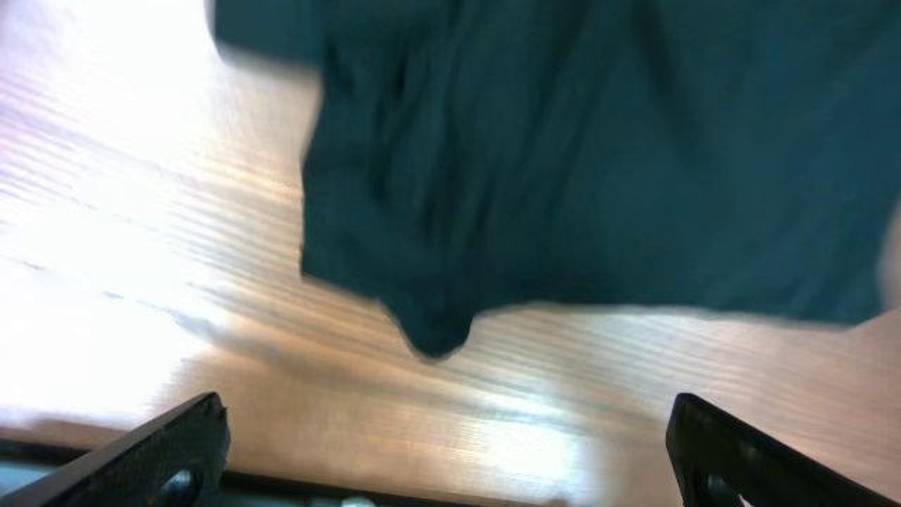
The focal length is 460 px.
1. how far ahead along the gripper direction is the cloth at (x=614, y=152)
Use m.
0.244 m
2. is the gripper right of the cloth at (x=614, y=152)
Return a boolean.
False
